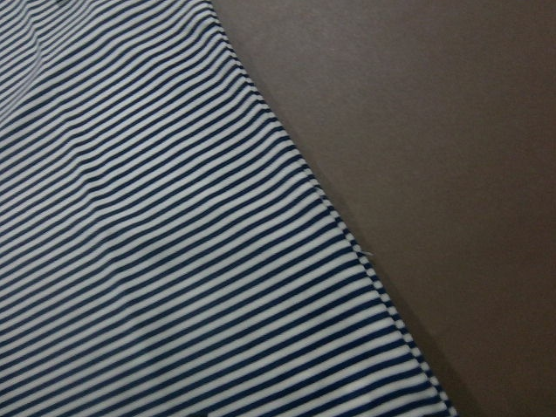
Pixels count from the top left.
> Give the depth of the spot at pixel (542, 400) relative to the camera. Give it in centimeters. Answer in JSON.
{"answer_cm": 16.1}
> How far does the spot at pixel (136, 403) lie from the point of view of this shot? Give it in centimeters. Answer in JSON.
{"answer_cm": 20.0}
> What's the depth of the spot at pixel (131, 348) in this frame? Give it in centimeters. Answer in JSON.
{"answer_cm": 20.9}
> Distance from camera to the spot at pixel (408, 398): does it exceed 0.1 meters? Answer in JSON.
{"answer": true}
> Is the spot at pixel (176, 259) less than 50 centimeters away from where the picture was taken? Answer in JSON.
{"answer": true}
